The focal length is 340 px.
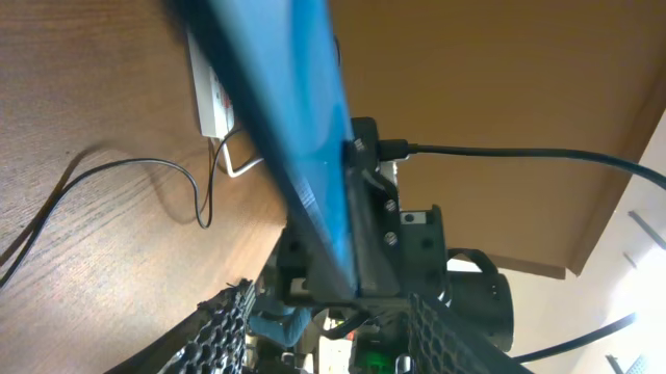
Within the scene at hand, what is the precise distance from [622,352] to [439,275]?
3.430 metres

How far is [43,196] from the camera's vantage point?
26.4cm

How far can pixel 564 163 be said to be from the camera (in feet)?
2.484

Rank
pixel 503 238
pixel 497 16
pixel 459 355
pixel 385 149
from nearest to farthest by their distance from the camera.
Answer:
1. pixel 459 355
2. pixel 385 149
3. pixel 497 16
4. pixel 503 238

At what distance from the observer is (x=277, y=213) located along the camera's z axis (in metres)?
0.858

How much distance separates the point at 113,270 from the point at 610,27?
897mm

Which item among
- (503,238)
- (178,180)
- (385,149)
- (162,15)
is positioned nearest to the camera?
(385,149)

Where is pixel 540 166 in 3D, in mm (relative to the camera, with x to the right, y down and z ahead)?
(476, -48, 772)

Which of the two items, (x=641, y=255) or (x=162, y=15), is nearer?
(x=162, y=15)

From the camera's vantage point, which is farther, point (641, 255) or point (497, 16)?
point (641, 255)

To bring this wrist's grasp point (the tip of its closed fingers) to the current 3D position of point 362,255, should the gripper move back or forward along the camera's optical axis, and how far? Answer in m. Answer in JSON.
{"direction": "forward", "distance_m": 0.065}

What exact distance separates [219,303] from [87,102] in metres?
0.299

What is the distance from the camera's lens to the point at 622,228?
2408mm

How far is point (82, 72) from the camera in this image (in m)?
0.284

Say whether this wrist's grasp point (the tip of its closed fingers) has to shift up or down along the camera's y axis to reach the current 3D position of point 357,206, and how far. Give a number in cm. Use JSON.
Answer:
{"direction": "up", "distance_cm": 2.5}

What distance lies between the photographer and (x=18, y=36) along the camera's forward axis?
0.234 m

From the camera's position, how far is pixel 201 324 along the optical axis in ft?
0.233

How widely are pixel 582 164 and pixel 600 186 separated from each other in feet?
0.242

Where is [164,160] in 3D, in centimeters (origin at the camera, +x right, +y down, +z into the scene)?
(-20.2, -3.2, 40.2)

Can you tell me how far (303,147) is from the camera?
0.086 metres

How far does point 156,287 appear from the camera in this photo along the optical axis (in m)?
0.417

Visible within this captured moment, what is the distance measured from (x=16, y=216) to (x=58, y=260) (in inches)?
2.13

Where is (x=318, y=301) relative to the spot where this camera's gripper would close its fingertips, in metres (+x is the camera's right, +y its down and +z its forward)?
(-0.007, 0.030, 0.092)

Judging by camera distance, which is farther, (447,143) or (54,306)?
(447,143)

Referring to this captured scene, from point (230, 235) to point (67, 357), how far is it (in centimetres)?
31.6

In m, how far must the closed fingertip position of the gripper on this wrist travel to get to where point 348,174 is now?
0.067

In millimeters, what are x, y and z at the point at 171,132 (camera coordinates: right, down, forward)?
(-197, -67, 408)
